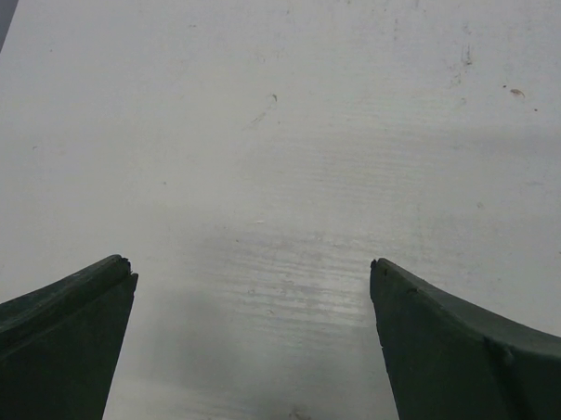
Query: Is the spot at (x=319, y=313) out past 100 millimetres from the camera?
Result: yes
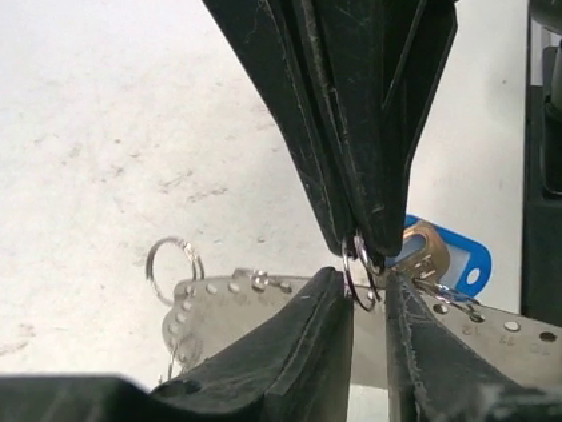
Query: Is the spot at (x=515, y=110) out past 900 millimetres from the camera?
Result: no
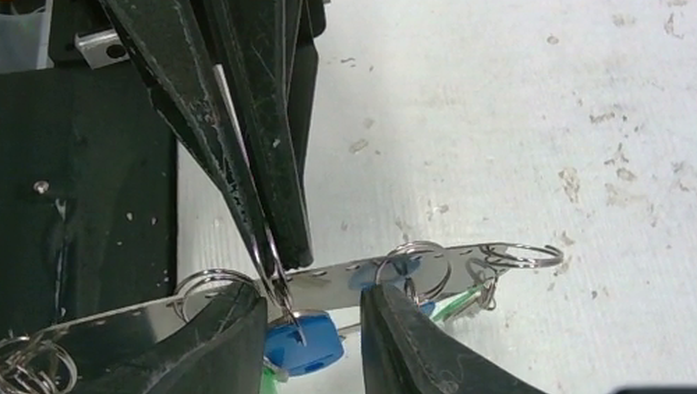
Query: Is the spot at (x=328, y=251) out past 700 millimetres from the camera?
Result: no
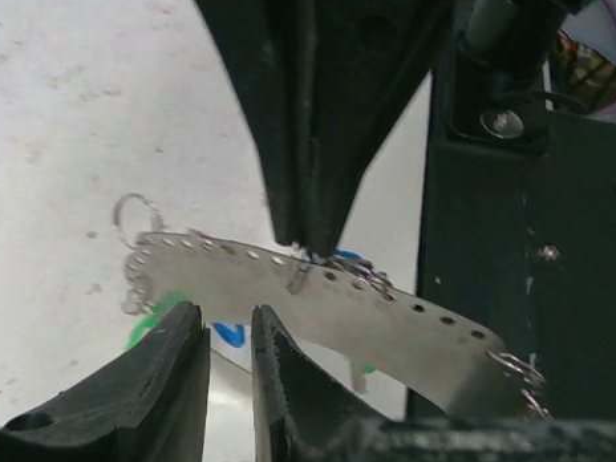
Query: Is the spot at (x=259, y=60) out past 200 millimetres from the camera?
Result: no
